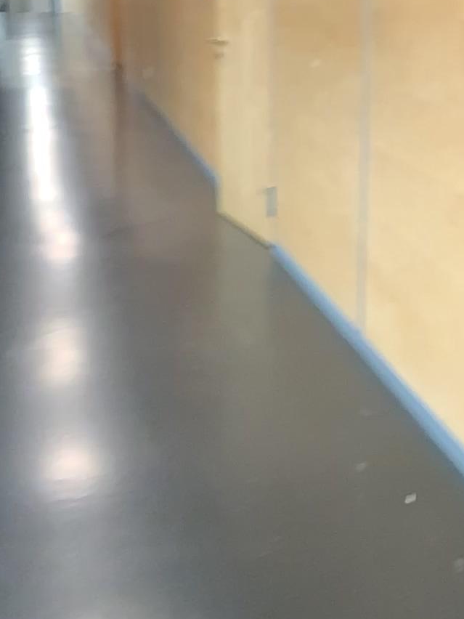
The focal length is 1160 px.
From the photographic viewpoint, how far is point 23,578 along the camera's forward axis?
289cm

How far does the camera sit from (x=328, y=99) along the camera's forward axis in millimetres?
4327

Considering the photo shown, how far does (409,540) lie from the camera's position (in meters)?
3.06

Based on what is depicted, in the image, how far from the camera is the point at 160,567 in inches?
116

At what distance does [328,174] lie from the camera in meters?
4.40

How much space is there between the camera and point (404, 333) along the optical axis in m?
3.60

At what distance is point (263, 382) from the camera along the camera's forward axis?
4124 millimetres

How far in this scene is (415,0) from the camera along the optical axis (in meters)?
3.47
